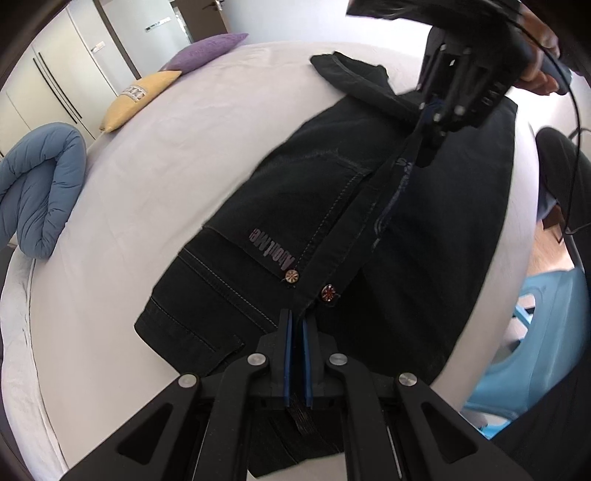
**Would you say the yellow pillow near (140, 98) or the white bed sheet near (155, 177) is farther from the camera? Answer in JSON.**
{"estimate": "yellow pillow"}

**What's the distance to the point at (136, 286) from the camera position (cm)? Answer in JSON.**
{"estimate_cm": 26}

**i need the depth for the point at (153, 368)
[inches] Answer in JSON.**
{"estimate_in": 8}

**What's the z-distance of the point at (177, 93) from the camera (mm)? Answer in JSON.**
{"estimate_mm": 595}

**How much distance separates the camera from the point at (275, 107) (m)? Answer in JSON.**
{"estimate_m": 0.37}

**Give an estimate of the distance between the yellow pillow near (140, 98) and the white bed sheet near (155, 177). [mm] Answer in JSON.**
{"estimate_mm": 694}

